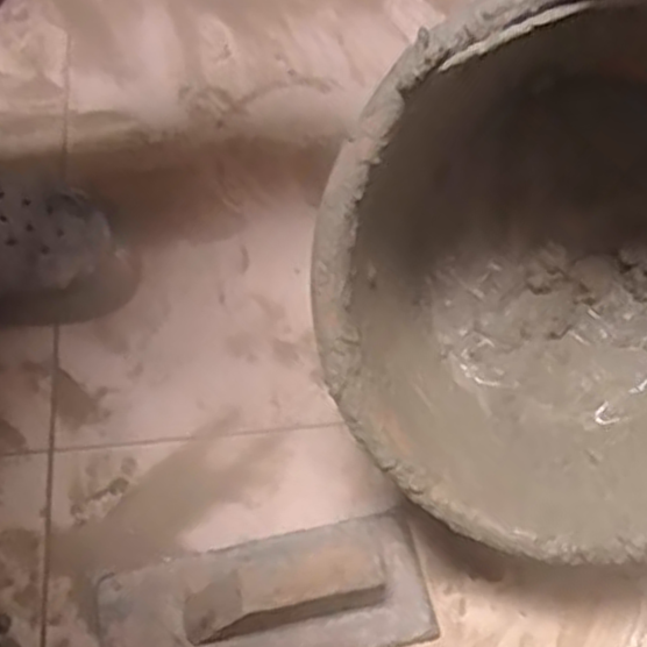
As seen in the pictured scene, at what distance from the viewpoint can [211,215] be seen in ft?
2.224

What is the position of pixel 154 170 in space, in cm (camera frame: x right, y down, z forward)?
(-12.7, -11.4, 70.3)

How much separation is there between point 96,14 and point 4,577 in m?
0.487

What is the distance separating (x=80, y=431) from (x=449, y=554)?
24.6 cm

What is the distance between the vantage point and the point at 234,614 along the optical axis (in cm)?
48.4

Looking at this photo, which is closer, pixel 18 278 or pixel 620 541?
pixel 620 541

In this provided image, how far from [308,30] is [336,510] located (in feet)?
1.422

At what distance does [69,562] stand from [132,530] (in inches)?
1.56

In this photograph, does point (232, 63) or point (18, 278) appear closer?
point (18, 278)

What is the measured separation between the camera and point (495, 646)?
1.635 ft

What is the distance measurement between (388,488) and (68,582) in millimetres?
197

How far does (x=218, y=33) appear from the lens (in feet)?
2.565

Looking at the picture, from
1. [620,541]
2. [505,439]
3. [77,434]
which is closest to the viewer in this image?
[620,541]

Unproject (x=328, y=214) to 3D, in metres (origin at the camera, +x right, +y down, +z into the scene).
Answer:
(0.003, -0.049, 0.417)

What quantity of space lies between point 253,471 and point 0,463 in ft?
0.511

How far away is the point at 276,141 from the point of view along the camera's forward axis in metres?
0.710

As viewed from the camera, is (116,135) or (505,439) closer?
(505,439)

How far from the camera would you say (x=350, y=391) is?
1.440 feet

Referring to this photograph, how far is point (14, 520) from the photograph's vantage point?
0.546 meters

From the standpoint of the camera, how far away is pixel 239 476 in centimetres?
55.8

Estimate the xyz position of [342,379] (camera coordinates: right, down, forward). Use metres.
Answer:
(0.010, 0.028, 0.436)

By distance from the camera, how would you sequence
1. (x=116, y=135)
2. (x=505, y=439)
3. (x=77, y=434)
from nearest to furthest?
(x=505, y=439) < (x=77, y=434) < (x=116, y=135)

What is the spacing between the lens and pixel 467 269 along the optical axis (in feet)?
1.758
